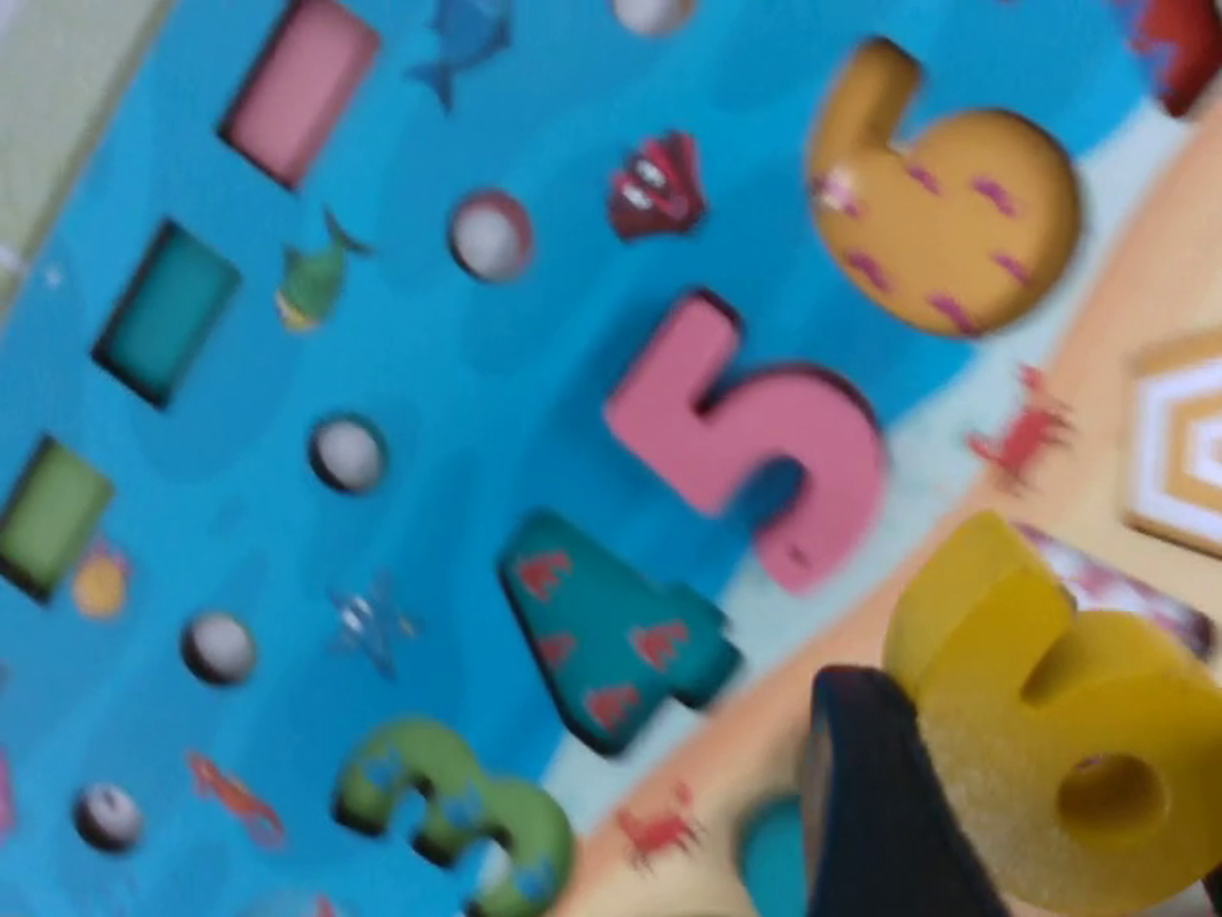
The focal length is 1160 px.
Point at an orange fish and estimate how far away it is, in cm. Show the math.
Position in the image: (260, 820)
Edge pixels: (188, 761), (283, 840)
Apparent span = √((283 - 188)² + (840 - 761)²) = 124 px
Physical span ≈ 1.9 cm
Distance from the camera = focal length · physical span / apparent span = 1160 · 1.9 / 124 = 17.8 cm
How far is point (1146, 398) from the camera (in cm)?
15.3
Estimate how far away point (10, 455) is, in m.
0.175
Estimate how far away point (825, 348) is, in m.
0.155
